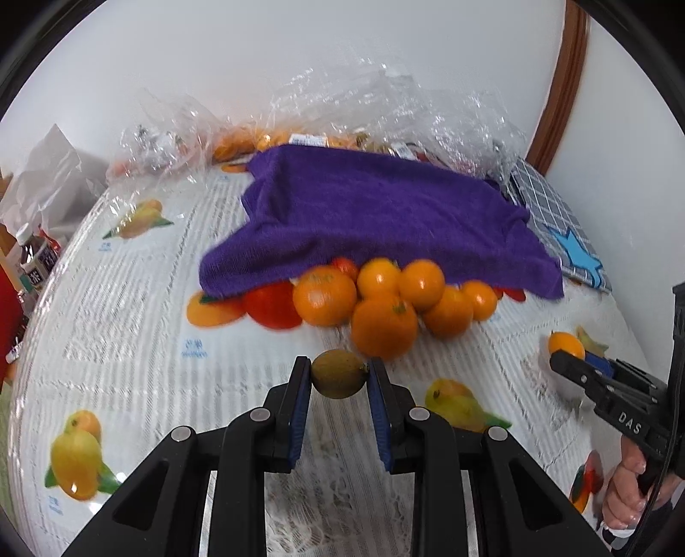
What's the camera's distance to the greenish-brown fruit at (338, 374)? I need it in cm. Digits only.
10.8
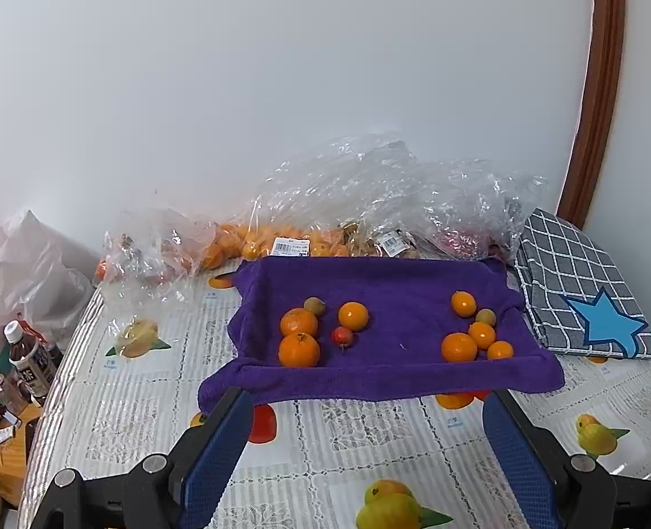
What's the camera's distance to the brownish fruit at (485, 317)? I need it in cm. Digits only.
39.7
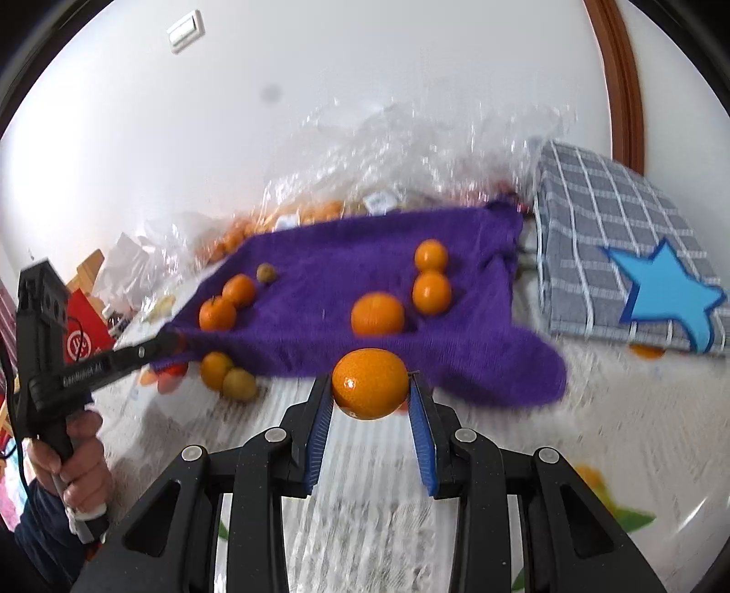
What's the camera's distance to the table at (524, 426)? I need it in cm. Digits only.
13.6
